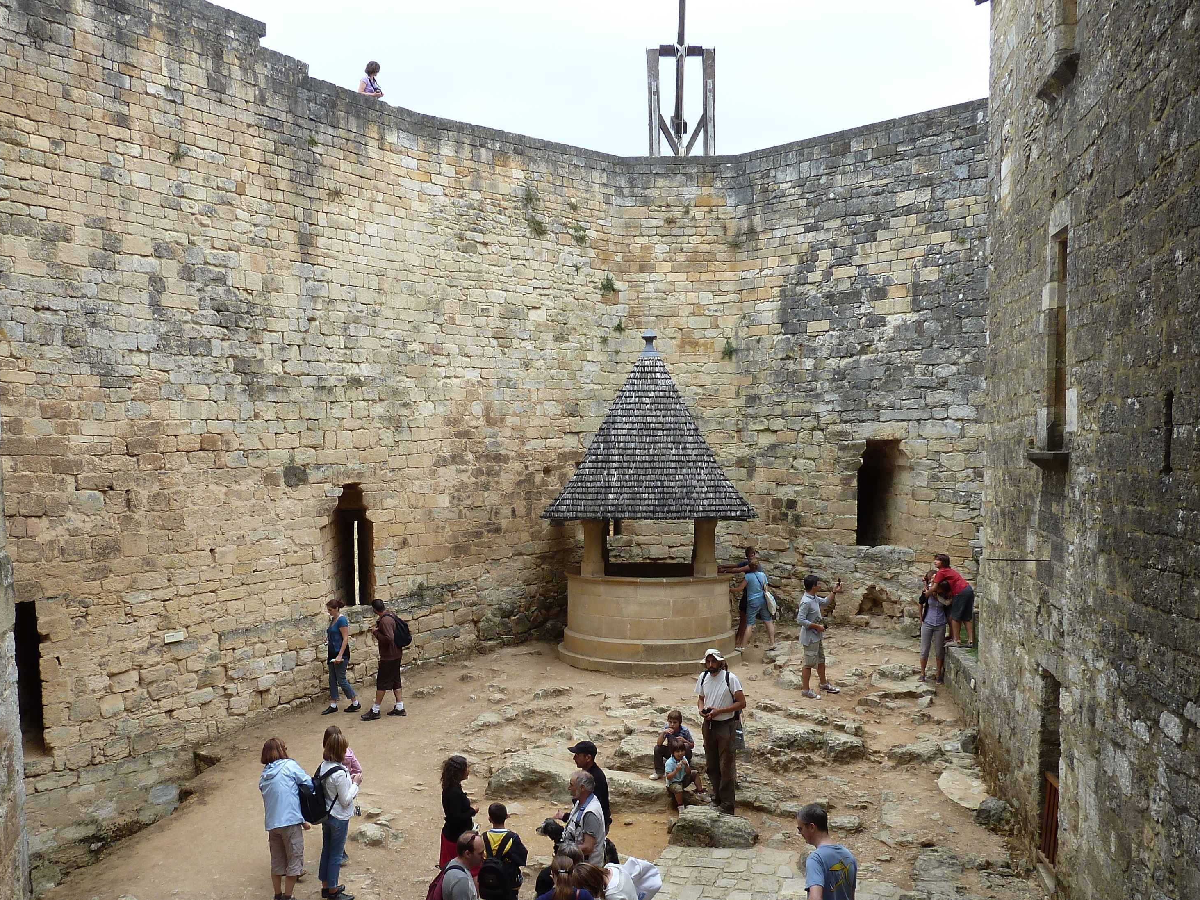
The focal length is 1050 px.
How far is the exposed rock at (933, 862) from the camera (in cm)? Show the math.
Endpoints: (913, 865), (961, 865)
Actual size ≈ 35.9 cm
Apparent size = 961 − 913 = 48 px
Distance = focal length × actual size / apparent size = 1050 × 35.9 / 48 = 785.3 cm
